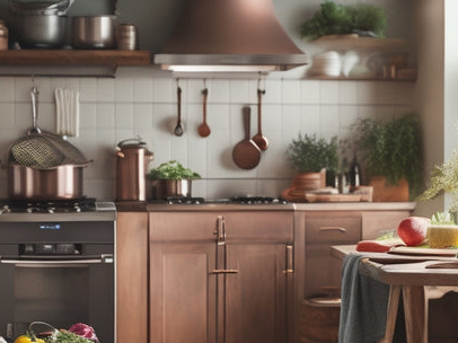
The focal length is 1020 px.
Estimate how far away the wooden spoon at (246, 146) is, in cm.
591.4
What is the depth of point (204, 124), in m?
5.887
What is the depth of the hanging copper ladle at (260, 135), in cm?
591.4
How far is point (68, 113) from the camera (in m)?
5.789
